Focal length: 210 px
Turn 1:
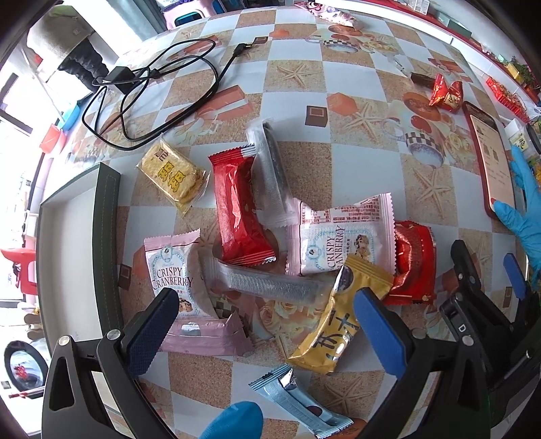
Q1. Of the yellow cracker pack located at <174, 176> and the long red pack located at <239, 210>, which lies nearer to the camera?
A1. It looks like the long red pack is nearer.

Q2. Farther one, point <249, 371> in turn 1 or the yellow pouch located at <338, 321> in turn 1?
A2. That would be point <249, 371> in turn 1.

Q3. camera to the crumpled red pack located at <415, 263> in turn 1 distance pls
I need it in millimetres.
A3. It's 114 mm away.

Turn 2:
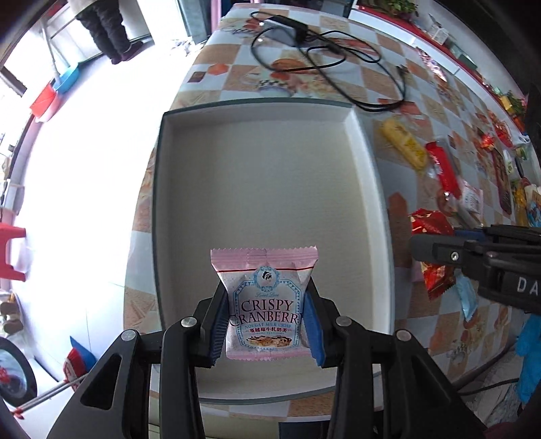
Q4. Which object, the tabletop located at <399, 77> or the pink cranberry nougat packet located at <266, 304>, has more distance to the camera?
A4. The tabletop is the farther one.

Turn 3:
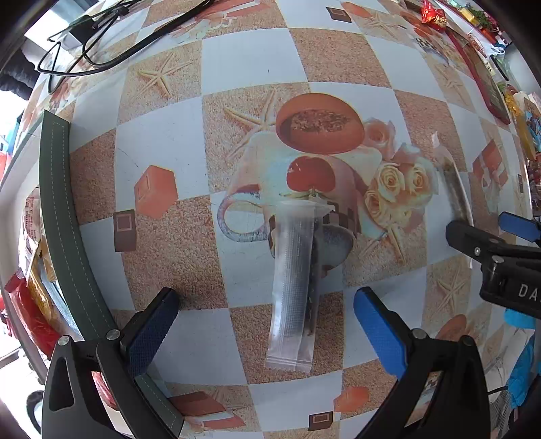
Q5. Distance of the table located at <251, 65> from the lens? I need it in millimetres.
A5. The camera is 117 mm from the table located at <251, 65>.

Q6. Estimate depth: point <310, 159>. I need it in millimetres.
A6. Close to 120 mm.

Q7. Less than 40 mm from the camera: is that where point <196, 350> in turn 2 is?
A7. no

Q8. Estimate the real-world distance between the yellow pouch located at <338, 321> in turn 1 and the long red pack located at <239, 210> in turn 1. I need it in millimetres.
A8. Just about 104 mm.

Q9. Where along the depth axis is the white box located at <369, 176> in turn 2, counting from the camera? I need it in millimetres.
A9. Around 195 mm.

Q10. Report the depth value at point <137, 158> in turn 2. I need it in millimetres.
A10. Around 228 mm.

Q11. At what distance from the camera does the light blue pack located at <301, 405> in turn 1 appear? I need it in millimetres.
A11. 121 mm from the camera.

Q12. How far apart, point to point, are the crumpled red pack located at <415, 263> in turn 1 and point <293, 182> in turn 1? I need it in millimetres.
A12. Looks like 113 mm.

